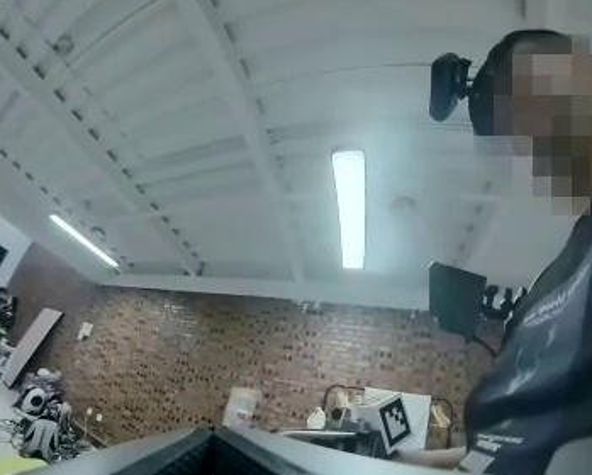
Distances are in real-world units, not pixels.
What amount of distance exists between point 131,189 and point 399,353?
321.1cm

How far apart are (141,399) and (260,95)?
11.269 ft

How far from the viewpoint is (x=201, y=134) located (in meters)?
1.964

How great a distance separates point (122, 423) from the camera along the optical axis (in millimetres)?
2123

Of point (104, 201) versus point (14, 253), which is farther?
point (14, 253)

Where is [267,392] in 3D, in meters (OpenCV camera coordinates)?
(-0.214, 1.564, 2.316)

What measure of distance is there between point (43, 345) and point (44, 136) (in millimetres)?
3960

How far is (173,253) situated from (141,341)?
137.1cm

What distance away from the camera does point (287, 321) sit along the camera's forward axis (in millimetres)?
2818

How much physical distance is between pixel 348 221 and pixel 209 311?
2.119 meters

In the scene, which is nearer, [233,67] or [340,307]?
[233,67]

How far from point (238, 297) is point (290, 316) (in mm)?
734

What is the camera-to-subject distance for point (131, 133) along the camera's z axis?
1918mm

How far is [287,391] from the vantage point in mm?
2313

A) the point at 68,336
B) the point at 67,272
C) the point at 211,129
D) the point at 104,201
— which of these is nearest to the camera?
the point at 211,129

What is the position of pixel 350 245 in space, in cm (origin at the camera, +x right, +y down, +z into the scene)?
(43.0, 5.5, 213.8)

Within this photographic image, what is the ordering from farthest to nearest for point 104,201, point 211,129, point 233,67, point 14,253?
point 14,253, point 104,201, point 211,129, point 233,67

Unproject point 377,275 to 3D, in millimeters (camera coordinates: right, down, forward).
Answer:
(935, 408, 3025)

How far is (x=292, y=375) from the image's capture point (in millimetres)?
2412

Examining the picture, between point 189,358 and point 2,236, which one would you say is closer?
point 189,358

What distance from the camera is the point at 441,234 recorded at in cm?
250.8

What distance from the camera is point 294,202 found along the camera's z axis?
97.19 inches

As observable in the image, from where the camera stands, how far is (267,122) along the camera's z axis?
6.193ft
